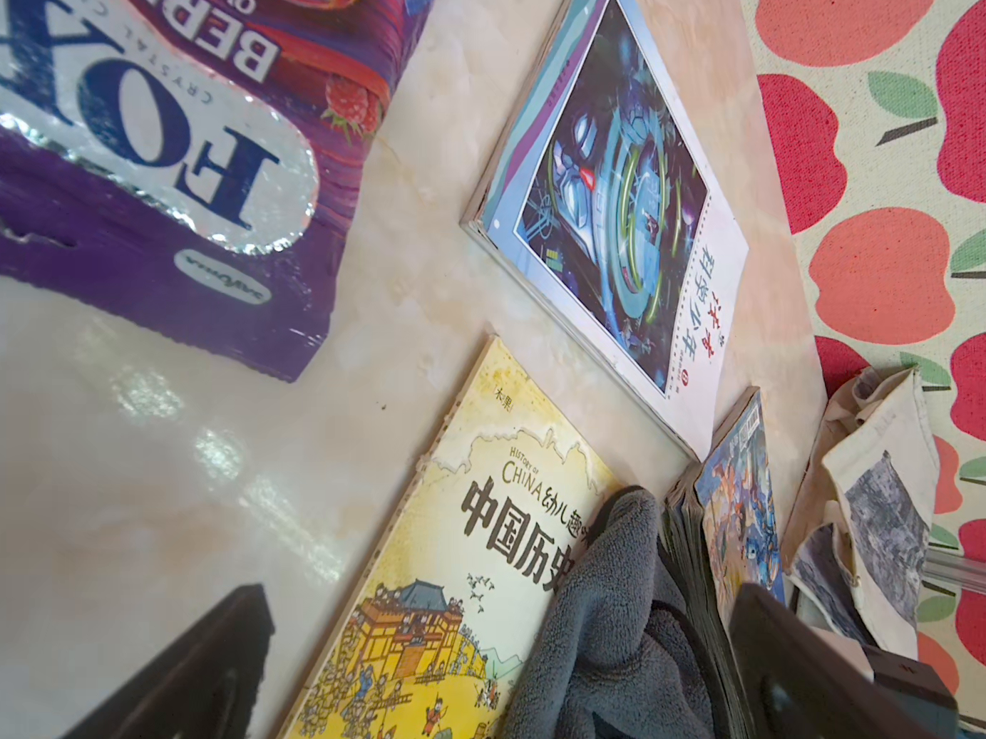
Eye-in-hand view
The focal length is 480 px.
- The distance from the gripper fingertips to the book at pixel (601, 212) is what? Tell me briefly.
- approx 210 mm
